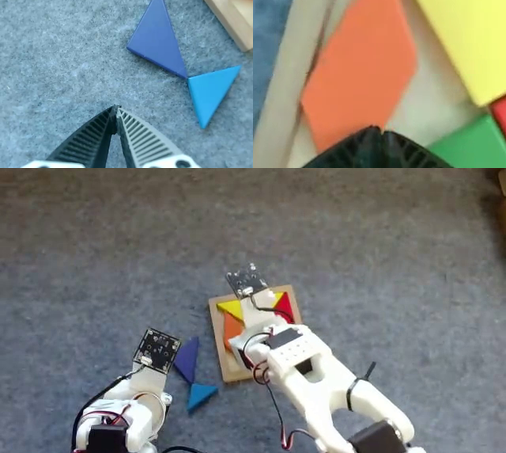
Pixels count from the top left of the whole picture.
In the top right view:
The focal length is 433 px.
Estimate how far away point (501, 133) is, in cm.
12.4
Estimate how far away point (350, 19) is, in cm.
12.5
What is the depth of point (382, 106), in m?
0.126
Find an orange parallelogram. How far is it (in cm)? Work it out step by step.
Pixel: (361, 63)
Edge pixels: (318, 150), (401, 0)
Size in pixels = sqrt((401 - 318)^2 + (150 - 0)^2) = 171 px
True size: about 5.0 cm
Depth = focal length * true size / size in pixels = 433 * 5.0 / 171 = 12.7 cm
